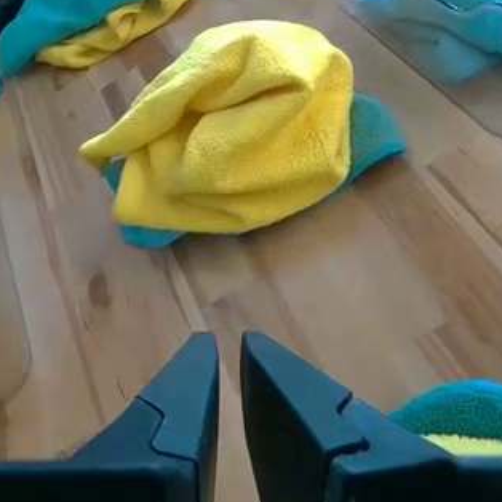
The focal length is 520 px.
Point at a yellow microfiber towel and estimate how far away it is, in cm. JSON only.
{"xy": [231, 136], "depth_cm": 31.2}
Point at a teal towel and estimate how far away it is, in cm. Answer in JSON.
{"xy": [475, 408], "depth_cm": 24.6}
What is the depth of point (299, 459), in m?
0.069
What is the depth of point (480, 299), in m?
0.289
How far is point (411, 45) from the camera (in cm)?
38.4
